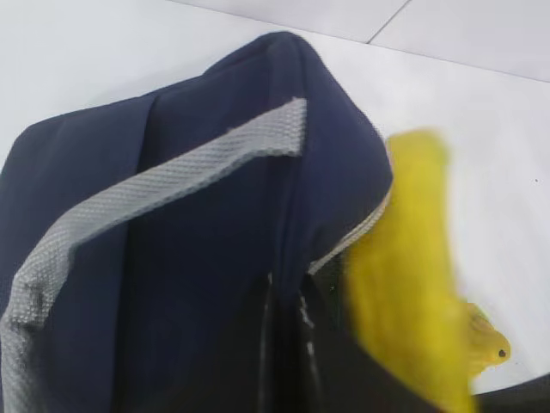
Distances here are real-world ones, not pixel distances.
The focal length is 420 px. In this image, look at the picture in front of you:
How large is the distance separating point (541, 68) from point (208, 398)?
0.733 m

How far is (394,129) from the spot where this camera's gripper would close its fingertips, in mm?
399

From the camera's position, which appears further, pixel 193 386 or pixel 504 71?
pixel 504 71

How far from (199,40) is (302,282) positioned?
0.350m

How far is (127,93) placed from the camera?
0.350m

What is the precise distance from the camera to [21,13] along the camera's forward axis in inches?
13.13

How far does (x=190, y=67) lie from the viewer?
1.272ft

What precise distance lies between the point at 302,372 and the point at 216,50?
14.95 inches

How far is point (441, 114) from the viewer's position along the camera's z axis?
529mm

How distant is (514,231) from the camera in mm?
509

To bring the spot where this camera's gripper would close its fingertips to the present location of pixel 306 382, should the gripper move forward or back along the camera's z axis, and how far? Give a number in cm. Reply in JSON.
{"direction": "back", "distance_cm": 5.1}

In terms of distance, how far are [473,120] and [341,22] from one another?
0.221m

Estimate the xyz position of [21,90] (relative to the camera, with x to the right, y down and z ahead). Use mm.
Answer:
(-185, -74, 311)

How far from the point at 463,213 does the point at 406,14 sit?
23.4 centimetres

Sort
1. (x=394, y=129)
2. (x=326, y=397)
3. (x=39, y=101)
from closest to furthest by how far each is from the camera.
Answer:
(x=326, y=397), (x=39, y=101), (x=394, y=129)

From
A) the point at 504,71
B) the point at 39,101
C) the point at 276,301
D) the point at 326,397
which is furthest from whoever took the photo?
the point at 504,71

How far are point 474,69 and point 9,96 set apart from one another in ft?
1.853

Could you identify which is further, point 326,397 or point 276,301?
point 276,301

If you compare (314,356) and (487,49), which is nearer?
(314,356)

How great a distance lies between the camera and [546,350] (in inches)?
18.08

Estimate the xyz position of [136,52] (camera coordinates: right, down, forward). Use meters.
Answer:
(-0.120, -0.121, 0.368)

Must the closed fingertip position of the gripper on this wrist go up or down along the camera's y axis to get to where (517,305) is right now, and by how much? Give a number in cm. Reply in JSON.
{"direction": "down", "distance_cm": 9.1}

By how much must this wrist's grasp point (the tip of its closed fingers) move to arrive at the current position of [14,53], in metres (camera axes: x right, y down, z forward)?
(-0.197, -0.135, 0.198)

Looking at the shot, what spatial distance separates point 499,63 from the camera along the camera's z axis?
1.978 ft

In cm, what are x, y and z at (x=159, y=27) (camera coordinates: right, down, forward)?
(-10.6, -15.0, 38.9)

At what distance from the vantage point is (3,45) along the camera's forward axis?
31.8 centimetres

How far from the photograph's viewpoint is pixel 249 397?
0.209 ft
